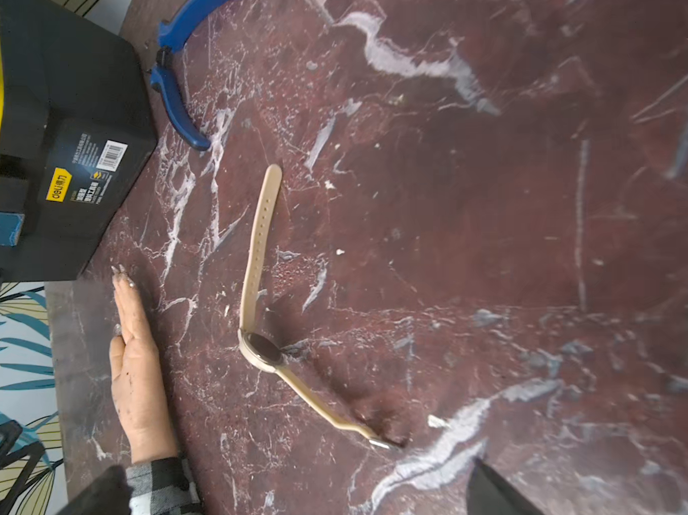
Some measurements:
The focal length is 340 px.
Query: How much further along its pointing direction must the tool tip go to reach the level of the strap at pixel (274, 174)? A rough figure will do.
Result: 18 centimetres.
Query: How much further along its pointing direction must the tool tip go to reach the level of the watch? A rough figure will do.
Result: 12 centimetres.
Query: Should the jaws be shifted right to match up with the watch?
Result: Nope.
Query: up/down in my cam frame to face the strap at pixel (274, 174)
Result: Up.
